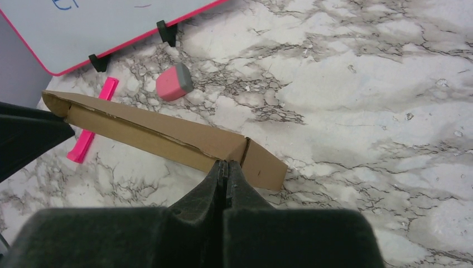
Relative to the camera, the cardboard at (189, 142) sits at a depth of 17 cm.
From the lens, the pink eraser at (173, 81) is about 35 cm away.
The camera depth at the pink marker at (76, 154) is 40 cm.
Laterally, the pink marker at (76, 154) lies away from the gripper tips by 27 cm to the left.
